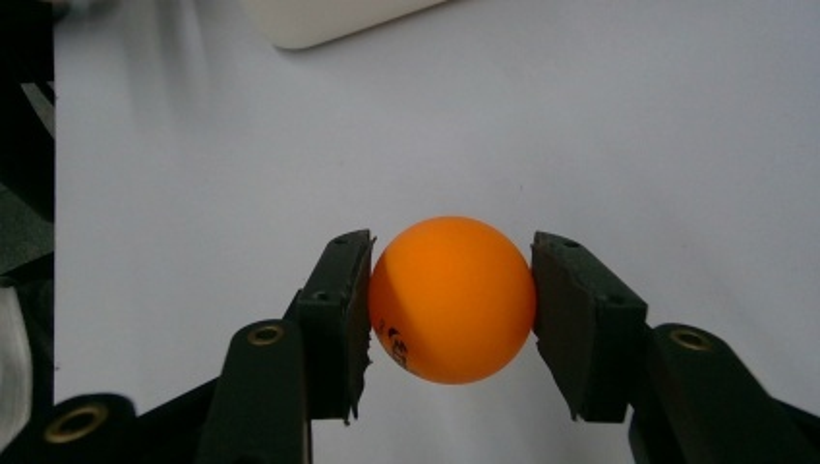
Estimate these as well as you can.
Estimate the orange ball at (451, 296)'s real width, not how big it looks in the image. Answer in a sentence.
A grasp on the orange ball at (451, 296) requires a jaw opening of about 34 mm.
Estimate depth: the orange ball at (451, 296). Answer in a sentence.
The orange ball at (451, 296) has a depth from the camera of 73 mm.
